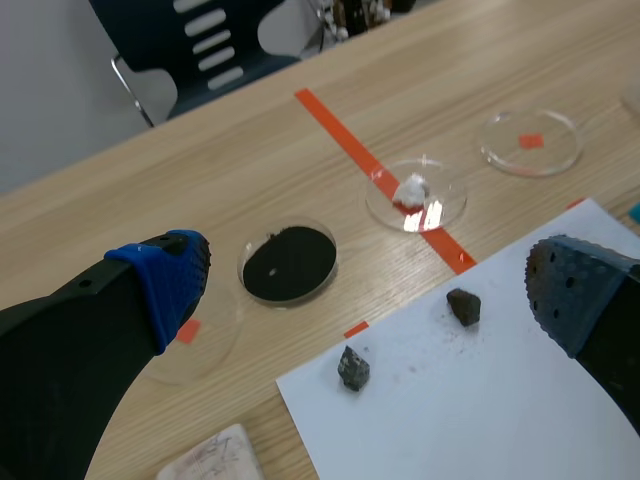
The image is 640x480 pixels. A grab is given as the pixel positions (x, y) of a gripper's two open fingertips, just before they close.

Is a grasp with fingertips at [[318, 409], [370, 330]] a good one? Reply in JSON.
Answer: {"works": true}

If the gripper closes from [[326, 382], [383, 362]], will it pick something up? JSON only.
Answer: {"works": true}

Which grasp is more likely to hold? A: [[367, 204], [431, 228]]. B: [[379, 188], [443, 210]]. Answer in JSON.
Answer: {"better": "B", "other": "misses"}

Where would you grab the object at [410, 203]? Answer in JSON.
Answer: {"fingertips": [[391, 185], [437, 203]]}

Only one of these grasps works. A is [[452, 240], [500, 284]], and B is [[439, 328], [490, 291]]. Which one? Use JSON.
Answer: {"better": "B", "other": "misses"}

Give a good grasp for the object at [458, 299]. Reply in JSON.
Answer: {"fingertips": [[442, 321], [485, 294]]}

